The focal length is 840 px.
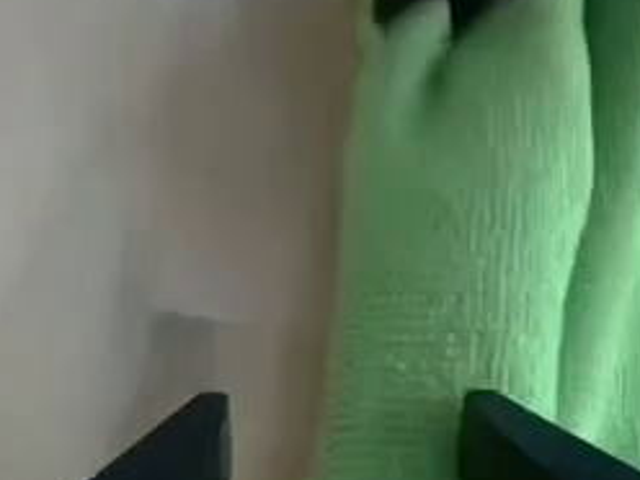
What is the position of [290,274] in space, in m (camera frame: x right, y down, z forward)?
(-0.006, 0.007, 0.162)

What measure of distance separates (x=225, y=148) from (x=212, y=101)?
0.41 inches

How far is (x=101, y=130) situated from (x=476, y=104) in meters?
0.07

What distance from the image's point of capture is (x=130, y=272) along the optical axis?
152 mm

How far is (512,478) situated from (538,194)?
0.187ft

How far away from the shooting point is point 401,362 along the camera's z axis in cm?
12.1

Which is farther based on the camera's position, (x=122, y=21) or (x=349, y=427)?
(x=122, y=21)

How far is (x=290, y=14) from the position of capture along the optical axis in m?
0.18

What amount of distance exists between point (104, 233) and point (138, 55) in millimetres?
39

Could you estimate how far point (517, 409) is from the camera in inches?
3.89

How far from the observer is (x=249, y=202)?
0.17m

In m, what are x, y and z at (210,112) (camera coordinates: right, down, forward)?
(-0.022, -0.025, 0.169)

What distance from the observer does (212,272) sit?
6.18 inches

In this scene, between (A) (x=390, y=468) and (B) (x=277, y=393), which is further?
(B) (x=277, y=393)

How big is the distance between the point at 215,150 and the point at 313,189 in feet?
0.07

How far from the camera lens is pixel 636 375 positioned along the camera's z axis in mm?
172

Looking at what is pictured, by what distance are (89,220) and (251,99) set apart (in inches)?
1.67

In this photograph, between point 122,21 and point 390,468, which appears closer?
point 390,468

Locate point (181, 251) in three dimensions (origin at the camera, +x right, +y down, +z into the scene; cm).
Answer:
(-2.6, 0.2, 15.7)

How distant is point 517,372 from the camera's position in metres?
0.12

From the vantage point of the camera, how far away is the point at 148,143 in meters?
0.16
